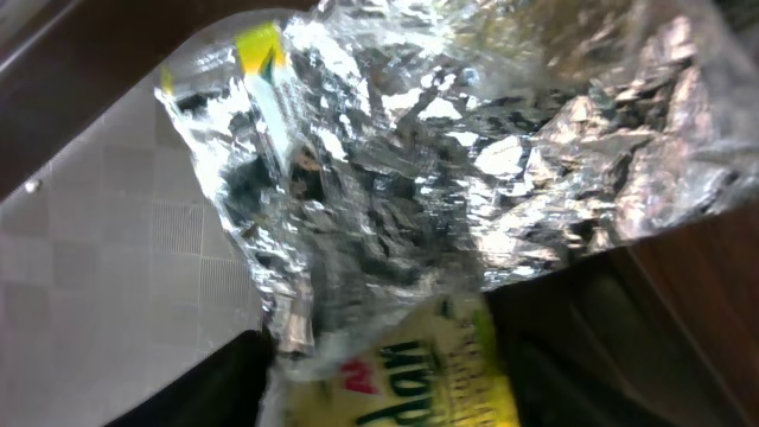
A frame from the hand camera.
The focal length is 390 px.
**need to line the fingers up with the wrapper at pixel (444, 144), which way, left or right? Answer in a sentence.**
Aligning the TCP with the wrapper at pixel (444, 144) requires a shift to the right.

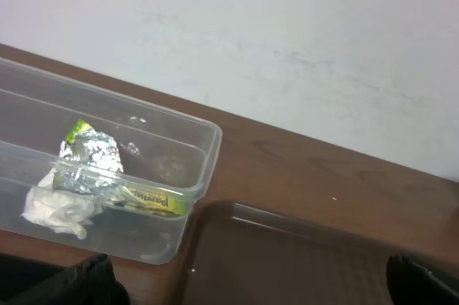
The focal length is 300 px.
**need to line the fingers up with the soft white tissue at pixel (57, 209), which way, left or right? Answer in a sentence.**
Aligning the TCP with the soft white tissue at pixel (57, 209) requires a shift to the left.

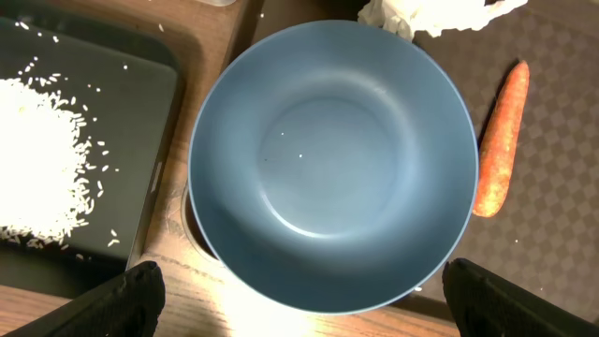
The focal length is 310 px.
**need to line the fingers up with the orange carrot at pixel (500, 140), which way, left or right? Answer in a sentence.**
Aligning the TCP with the orange carrot at pixel (500, 140) requires a shift to the right.

